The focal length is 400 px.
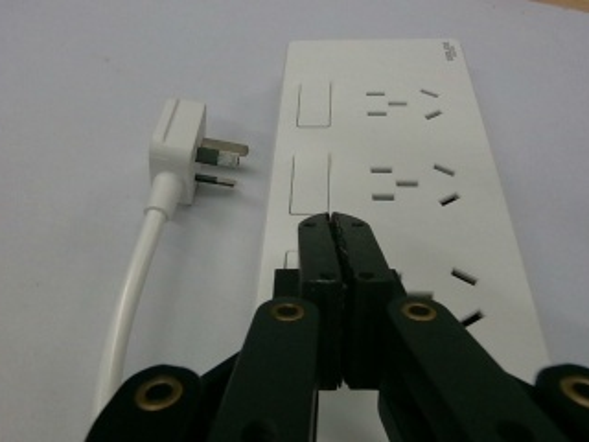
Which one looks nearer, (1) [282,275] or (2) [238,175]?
(1) [282,275]

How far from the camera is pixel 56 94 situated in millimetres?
228

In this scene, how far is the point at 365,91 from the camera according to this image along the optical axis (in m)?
0.176

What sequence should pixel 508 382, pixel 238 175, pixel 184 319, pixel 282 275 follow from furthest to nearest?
pixel 238 175 → pixel 184 319 → pixel 282 275 → pixel 508 382

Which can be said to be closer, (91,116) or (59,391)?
(59,391)

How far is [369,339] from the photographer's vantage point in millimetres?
76

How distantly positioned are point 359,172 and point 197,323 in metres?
0.082

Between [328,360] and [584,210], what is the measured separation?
0.147 meters

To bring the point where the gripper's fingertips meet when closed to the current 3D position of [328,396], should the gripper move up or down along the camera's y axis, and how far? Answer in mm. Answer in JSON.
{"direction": "down", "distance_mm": 33}

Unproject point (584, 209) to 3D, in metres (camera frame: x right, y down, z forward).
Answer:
(0.121, -0.005, 0.165)

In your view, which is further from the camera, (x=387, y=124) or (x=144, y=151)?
(x=144, y=151)

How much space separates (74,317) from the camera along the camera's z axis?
0.493 ft

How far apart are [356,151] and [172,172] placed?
0.236 feet

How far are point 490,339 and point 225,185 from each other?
0.116 metres

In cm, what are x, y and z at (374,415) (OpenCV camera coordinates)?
(1.7, 4.2, 8.6)

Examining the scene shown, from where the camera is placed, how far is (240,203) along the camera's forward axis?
0.579ft

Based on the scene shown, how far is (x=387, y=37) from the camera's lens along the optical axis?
0.787 ft

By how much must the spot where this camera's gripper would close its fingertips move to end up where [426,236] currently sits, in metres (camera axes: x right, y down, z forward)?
(0.035, -0.001, 0.021)

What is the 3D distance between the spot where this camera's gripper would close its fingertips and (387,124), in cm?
7.5

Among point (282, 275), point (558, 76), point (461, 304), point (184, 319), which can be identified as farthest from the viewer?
point (558, 76)

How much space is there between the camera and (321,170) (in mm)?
152

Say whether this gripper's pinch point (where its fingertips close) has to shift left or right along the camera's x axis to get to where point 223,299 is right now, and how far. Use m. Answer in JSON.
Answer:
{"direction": "left", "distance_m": 0.036}

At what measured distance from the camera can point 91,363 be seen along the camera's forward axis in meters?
0.140

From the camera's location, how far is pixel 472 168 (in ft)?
0.488

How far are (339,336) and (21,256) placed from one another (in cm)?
15.3

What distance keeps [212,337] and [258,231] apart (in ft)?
0.155

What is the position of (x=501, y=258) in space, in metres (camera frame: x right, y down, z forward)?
(0.066, 0.012, 0.127)
